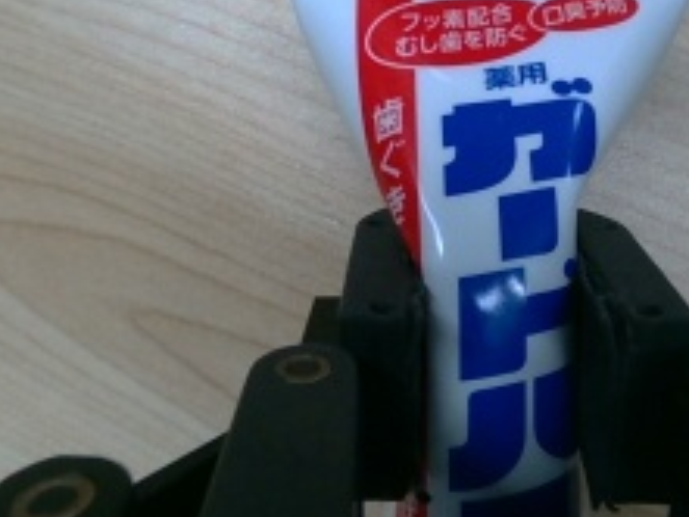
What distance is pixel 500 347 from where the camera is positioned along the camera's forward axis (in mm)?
81

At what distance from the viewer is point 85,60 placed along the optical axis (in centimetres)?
14.1

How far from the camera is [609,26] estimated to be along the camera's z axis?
0.078m

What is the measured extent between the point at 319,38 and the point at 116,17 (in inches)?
2.85

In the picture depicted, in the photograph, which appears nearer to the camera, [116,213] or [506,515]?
[506,515]

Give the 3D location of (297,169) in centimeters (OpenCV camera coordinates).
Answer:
(-0.9, -1.7, 13.3)

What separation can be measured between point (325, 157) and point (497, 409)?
0.067 meters

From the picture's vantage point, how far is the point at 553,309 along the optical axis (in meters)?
0.082

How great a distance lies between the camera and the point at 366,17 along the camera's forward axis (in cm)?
8.1

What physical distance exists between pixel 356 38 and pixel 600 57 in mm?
30

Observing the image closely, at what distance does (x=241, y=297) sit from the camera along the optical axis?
0.136 meters

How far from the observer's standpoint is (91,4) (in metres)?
0.141

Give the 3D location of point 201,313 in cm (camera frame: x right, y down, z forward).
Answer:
(-2.7, 1.0, 13.7)

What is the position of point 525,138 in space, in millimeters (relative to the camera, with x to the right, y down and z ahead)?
(22, -14, 79)

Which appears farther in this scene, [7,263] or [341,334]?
[7,263]

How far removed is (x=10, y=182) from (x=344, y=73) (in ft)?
0.299

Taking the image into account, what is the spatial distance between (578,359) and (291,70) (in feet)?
0.263

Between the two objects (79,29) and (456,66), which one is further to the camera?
(79,29)

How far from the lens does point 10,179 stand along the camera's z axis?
145 mm

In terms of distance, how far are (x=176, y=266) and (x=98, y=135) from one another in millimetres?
31

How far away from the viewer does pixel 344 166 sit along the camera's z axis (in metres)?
0.131
